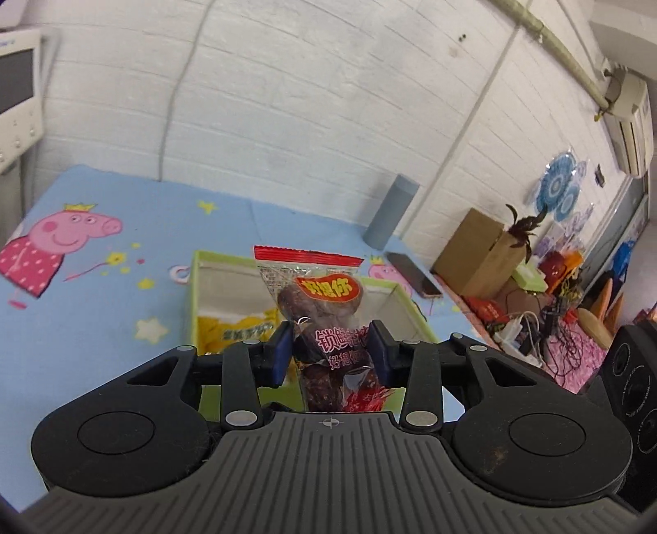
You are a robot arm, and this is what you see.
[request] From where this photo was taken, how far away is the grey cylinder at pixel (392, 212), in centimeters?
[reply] approximately 70.3 centimeters
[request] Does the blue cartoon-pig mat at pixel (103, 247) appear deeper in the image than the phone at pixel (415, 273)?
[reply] no
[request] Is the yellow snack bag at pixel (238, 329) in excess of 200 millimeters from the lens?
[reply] yes
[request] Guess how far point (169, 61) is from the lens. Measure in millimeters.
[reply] approximately 411 millimeters
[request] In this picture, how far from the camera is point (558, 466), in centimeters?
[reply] approximately 3.7 centimeters
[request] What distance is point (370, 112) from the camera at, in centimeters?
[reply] approximately 62.6 centimeters
